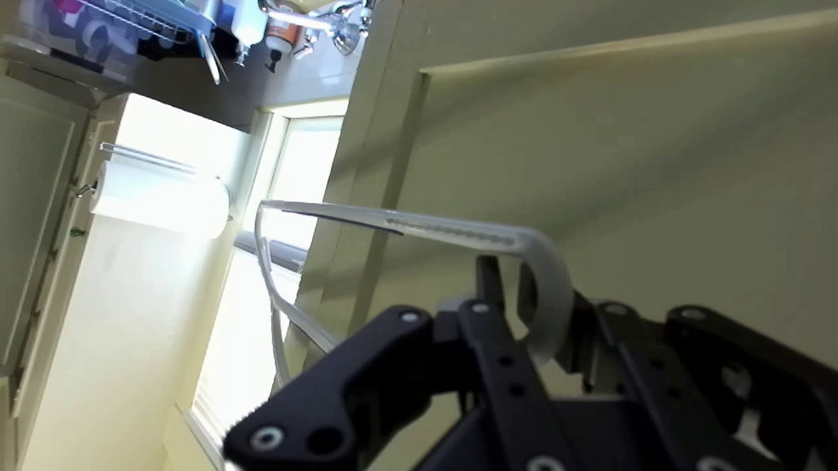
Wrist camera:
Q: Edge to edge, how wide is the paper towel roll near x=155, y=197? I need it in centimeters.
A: 14.9 cm
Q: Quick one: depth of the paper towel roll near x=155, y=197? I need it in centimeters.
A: 116.7 cm
